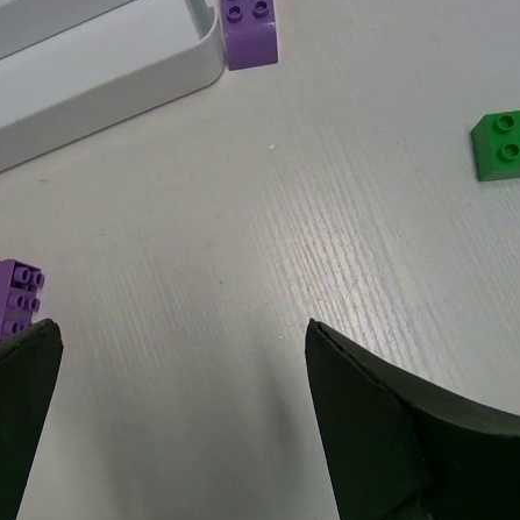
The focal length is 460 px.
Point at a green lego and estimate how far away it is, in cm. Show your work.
Location: (512, 141)
Opposite edges: (510, 111), (519, 177)
Apparent span = √((519 − 510)² + (177 − 111)²) = 67 px
True span ≈ 3.5 cm
Distance from the camera = focal length × true span / apparent span = 460 × 3.5 / 67 = 24.0 cm
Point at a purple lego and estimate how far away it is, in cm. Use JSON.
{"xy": [249, 18], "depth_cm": 27.6}
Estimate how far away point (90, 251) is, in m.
0.292
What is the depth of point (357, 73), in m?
0.279
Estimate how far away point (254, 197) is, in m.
0.279
